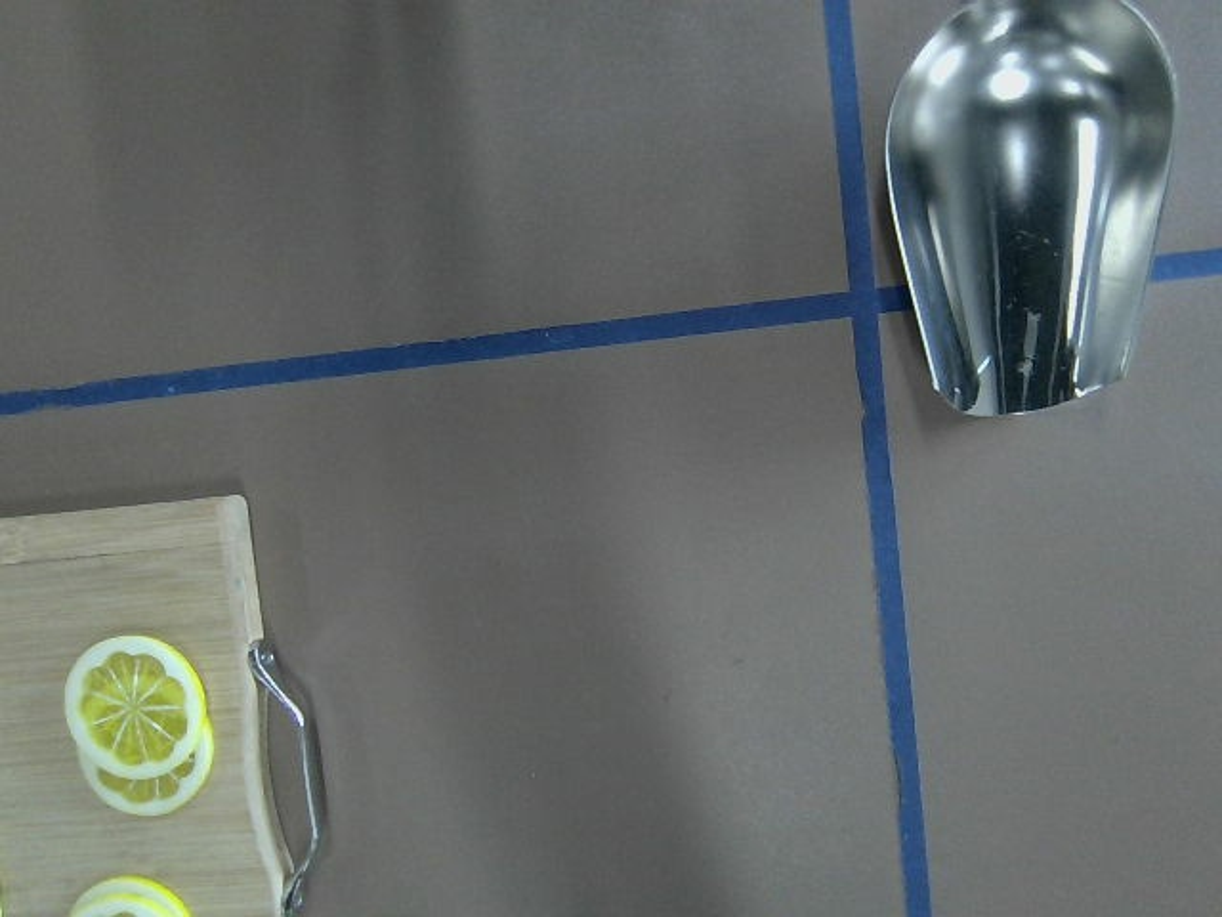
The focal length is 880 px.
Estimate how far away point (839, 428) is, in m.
0.351
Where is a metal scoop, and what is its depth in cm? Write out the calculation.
Location: (1033, 113)
Edges: (892, 208), (1159, 208)
Size in the image = 1159 - 892 = 267 px
Real size ≈ 9.3 cm
Depth = focal length · real size / size in the image = 880 · 9.3 / 267 = 30.7 cm
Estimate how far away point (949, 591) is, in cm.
35.0
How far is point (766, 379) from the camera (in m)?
0.352
